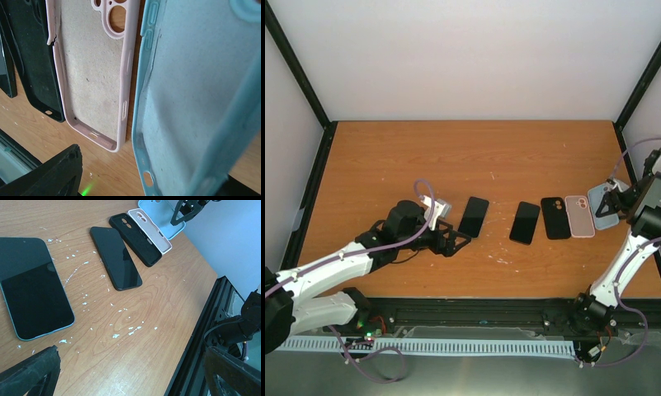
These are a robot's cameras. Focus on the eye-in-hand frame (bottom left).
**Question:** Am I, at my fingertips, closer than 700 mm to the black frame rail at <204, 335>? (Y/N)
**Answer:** Y

